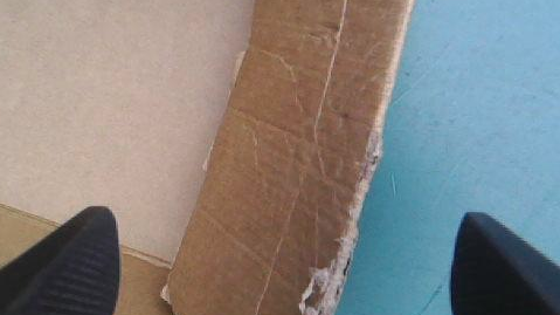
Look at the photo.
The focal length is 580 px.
What side-to-side motion aligns the claw with the box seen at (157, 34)?
A. 67 mm left
B. 67 mm right
A
How far away along the pointing direction is the box from the gripper fingertips?
A. 93 mm
B. 195 mm
B
